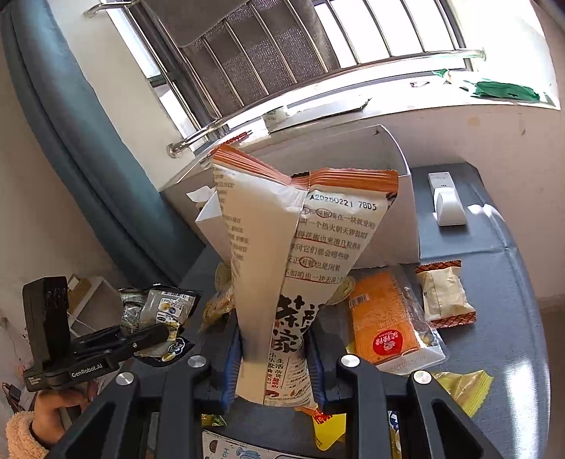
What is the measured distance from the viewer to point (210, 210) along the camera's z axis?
372 millimetres

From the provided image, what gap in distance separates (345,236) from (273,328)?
45 mm

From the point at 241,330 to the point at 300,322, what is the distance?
1.03 inches

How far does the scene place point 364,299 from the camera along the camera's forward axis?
23.3cm

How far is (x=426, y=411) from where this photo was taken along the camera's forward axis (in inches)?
1.78

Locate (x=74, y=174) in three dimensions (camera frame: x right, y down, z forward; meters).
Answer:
(-0.648, -0.195, 0.540)

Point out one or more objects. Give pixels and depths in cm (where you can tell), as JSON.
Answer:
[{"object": "orange packet", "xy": [382, 320], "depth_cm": 19.2}, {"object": "orange top seal", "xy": [354, 178]}, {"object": "white remote", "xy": [447, 202], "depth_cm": 28.1}, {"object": "open white cardboard box", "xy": [402, 202], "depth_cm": 22.5}]

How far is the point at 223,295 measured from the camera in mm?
306

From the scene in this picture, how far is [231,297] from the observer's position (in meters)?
0.297

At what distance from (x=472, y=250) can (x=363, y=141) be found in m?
0.247

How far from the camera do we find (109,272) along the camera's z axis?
2.873 feet

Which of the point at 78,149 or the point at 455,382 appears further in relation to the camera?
the point at 78,149

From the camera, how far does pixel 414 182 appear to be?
1.300 ft

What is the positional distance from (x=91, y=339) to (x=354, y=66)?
973mm

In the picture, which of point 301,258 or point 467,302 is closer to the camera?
point 301,258

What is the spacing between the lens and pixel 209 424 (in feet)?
0.608

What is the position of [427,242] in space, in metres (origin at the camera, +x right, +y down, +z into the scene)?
(0.191, 0.013, 0.278)

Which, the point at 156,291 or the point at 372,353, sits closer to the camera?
the point at 372,353
